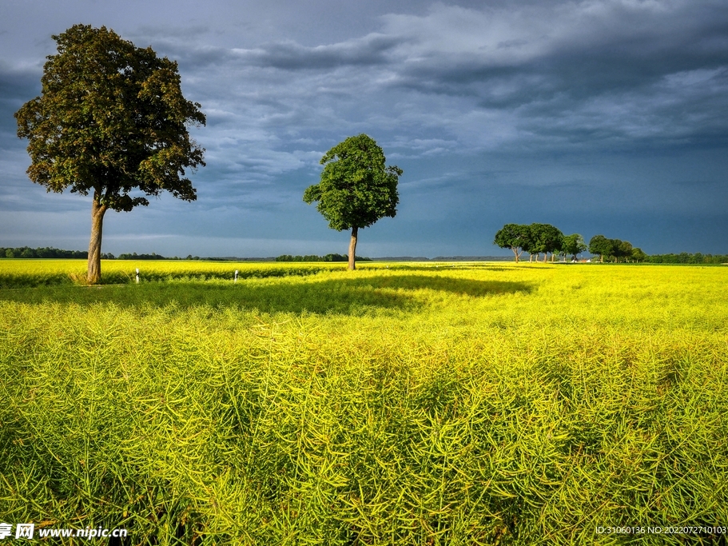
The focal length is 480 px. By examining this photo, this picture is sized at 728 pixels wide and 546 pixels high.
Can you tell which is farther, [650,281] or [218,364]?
[650,281]

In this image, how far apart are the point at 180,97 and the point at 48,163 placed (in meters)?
8.46

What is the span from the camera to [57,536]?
2.37 meters

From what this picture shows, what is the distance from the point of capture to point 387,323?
21.1 feet

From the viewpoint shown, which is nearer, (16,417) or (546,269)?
(16,417)

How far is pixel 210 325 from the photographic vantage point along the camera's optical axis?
5729mm

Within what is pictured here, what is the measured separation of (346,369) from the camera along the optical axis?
2811 millimetres

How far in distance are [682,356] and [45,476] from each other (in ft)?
15.3

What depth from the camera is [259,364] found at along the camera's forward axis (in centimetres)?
301

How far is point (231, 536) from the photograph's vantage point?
7.33 ft

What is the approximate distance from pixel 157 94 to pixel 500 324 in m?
29.0

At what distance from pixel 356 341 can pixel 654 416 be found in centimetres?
203

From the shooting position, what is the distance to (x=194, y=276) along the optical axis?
38917 millimetres

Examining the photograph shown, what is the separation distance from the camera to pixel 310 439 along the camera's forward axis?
8.02 feet

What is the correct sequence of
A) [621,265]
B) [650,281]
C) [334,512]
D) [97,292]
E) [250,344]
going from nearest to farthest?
1. [334,512]
2. [250,344]
3. [97,292]
4. [650,281]
5. [621,265]

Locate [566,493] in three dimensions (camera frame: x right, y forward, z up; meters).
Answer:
(0.96, 2.28, -1.04)

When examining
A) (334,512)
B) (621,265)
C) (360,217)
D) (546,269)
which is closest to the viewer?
(334,512)

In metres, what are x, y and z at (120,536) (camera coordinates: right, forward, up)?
(-1.18, 2.36, -1.28)

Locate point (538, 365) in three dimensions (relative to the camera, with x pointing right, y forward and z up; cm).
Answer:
(122, 339, -65)

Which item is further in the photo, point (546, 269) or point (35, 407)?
point (546, 269)

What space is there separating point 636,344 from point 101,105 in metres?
31.8

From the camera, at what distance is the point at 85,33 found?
2983 cm

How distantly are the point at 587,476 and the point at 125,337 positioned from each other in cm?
352
